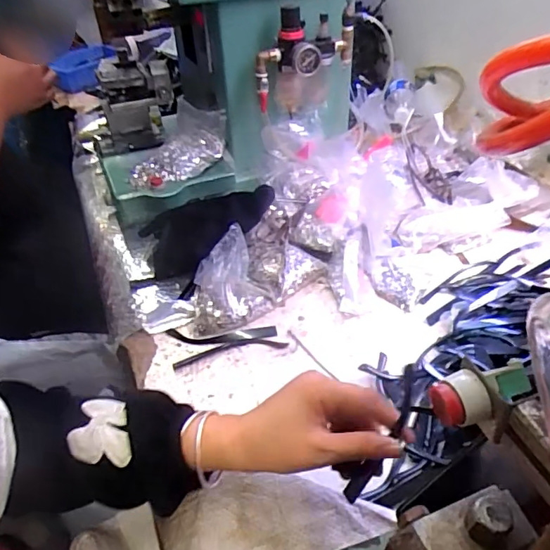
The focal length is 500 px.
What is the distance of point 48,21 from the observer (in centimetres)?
136.6

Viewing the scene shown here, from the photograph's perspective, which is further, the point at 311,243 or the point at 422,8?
the point at 422,8

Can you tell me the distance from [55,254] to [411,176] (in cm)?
68.3

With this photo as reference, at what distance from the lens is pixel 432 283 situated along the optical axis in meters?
0.74

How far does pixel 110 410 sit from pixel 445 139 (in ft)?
2.62

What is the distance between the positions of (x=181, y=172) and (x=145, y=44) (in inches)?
30.52

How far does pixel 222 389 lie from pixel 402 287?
0.980ft

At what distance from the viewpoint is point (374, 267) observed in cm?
74.0

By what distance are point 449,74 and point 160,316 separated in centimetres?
101.3

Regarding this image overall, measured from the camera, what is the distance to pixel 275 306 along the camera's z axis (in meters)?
0.70

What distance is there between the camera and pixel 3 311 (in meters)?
0.93

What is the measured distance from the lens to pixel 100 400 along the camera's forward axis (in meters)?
0.43

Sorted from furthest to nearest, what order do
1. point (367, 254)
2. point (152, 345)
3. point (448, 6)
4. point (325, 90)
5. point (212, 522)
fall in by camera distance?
point (448, 6)
point (325, 90)
point (367, 254)
point (152, 345)
point (212, 522)

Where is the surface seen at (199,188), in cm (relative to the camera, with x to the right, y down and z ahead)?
(-12.4, -14.1, 82.0)

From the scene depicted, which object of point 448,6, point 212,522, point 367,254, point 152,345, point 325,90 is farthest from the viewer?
point 448,6

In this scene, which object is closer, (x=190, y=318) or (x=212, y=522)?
(x=212, y=522)

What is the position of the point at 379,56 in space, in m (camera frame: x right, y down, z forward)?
(0.283, -0.592, 1.354)

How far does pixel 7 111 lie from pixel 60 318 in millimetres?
385

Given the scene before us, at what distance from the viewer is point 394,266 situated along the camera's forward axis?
738 mm

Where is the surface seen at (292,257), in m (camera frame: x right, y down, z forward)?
(0.026, -0.026, 0.734)

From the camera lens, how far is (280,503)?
45.9cm

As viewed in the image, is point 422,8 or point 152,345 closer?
point 152,345

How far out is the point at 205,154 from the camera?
2.820ft
